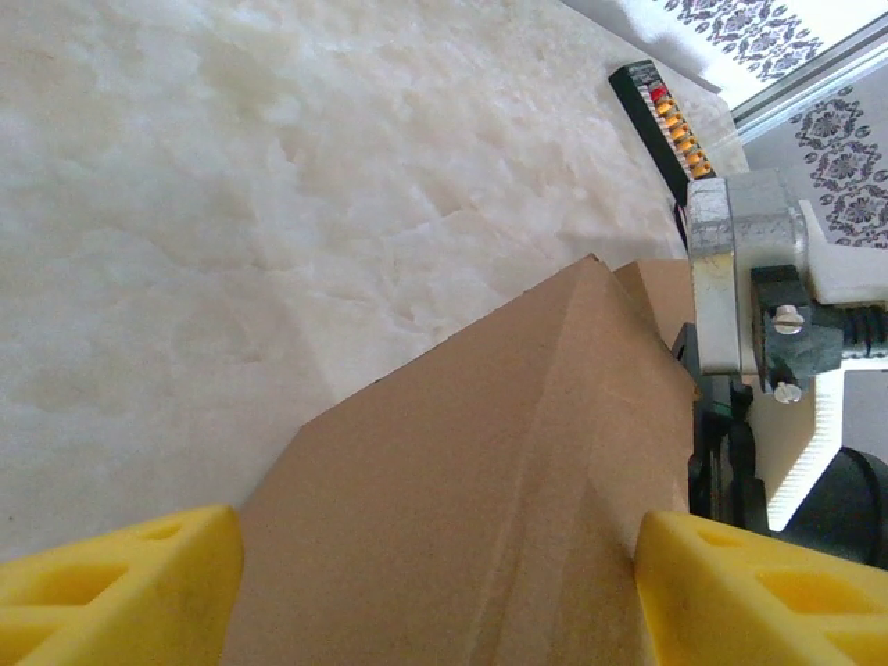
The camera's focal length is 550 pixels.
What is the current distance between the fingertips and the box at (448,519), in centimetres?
About 0.5 cm.
